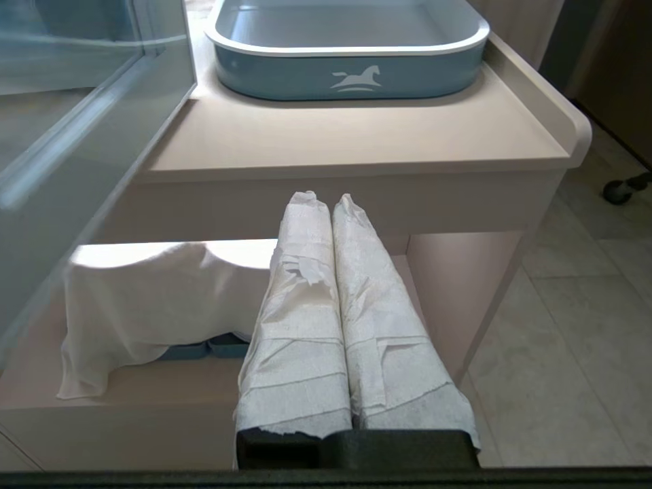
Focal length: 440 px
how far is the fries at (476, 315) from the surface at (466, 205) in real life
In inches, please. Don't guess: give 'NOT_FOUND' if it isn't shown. NOT_FOUND
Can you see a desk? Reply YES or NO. YES
